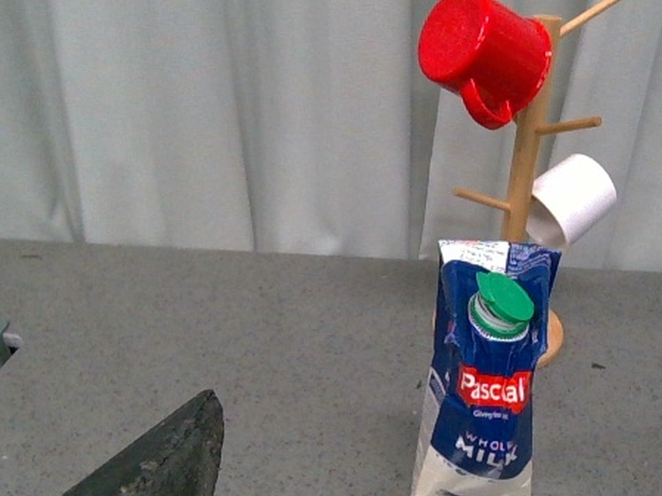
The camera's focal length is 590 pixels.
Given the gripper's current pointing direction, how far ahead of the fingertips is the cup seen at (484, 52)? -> 33.7 centimetres
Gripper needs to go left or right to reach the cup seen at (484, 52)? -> right
